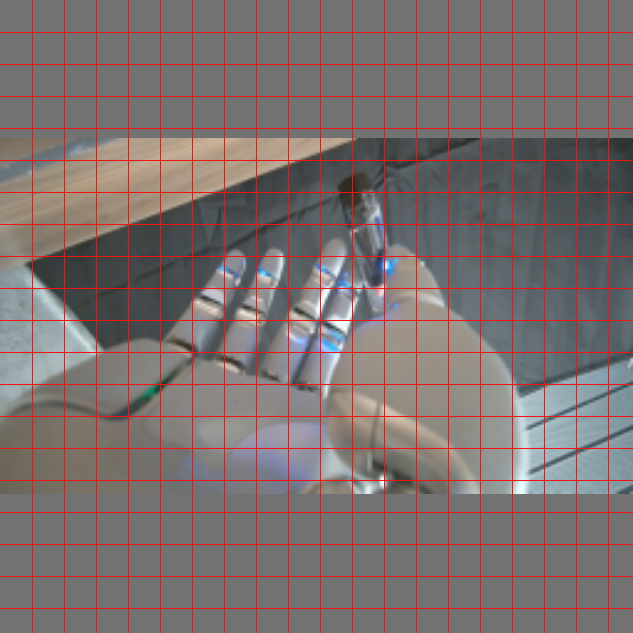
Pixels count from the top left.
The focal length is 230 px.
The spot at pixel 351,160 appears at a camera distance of 51.1 cm.
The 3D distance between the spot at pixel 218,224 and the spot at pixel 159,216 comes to 12.1 cm.
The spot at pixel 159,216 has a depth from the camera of 49.0 cm.
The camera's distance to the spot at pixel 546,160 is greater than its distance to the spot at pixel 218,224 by 7.6 cm.
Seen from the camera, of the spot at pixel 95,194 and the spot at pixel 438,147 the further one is the spot at pixel 438,147.
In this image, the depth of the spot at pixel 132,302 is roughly 54.2 cm.
